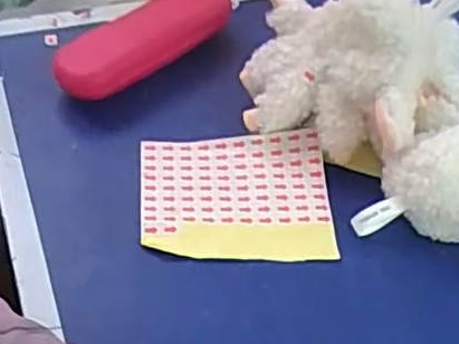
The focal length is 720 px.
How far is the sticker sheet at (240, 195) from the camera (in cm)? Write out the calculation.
Edges: (140, 198), (329, 198)
Physical size: about 12.2 cm
Size in the image = 329 - 140 = 189 px
Distance = focal length * physical size / size in the image = 720 * 12.2 / 189 = 46.5 cm
